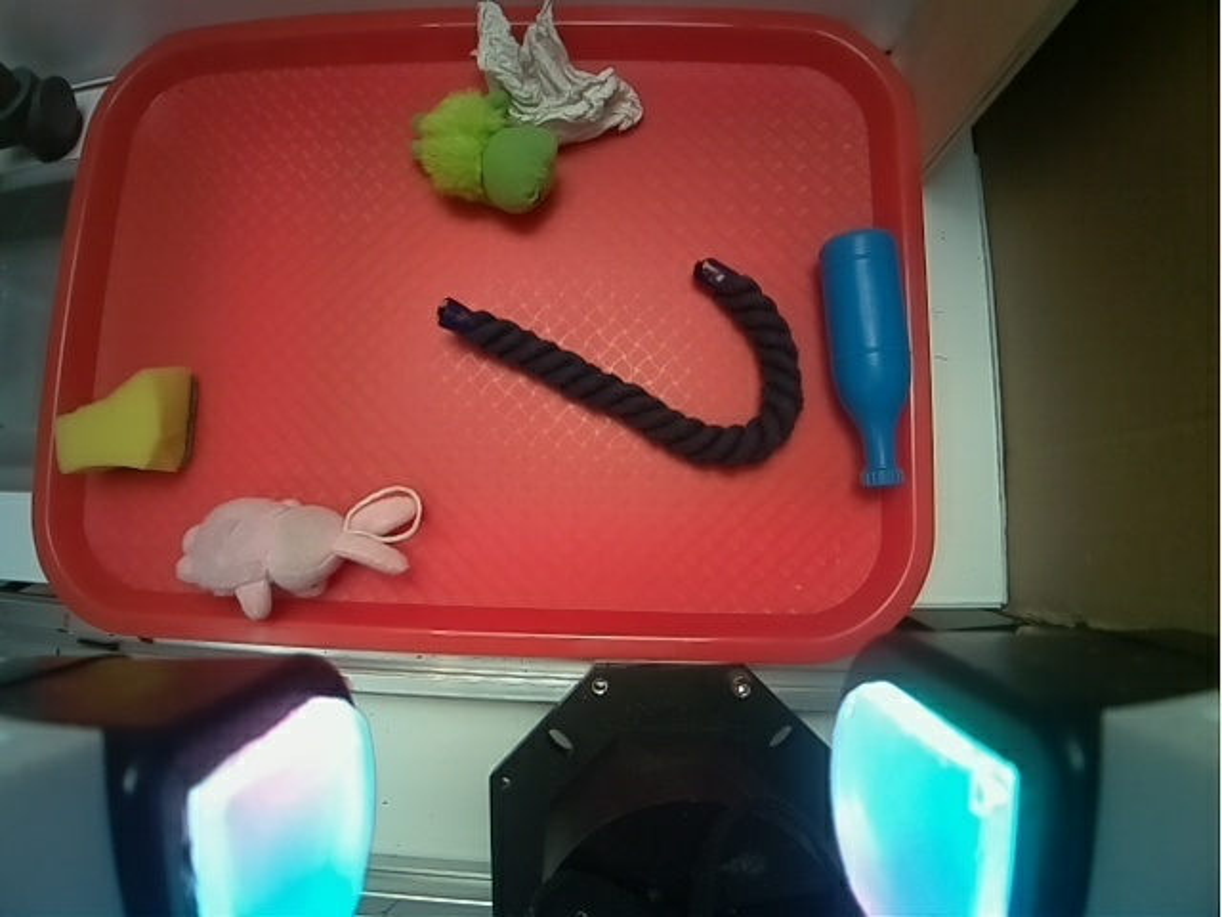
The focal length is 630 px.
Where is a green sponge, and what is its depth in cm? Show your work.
Pixel: (128, 423)
Edge pixels: (56, 420), (193, 420)
Size in the image = 193 - 56 = 137 px
True size ≈ 6.1 cm
Distance = focal length * true size / size in the image = 630 * 6.1 / 137 = 28.1 cm
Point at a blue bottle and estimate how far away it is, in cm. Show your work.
Pixel: (863, 342)
Edge pixels: (857, 232), (885, 488)
Size in the image = sqrt((885 - 857)^2 + (488 - 232)^2) = 258 px
True size ≈ 11.4 cm
Distance = focal length * true size / size in the image = 630 * 11.4 / 258 = 27.8 cm
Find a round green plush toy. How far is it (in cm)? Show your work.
Pixel: (485, 153)
Edge pixels: (470, 200), (501, 91)
Size in the image = sqrt((501 - 470)^2 + (200 - 91)^2) = 113 px
True size ≈ 5.1 cm
Distance = focal length * true size / size in the image = 630 * 5.1 / 113 = 28.4 cm
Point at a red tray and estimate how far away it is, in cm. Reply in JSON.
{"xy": [573, 574], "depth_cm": 28.7}
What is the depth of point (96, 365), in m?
0.30
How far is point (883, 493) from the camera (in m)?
0.28
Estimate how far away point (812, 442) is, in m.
0.29
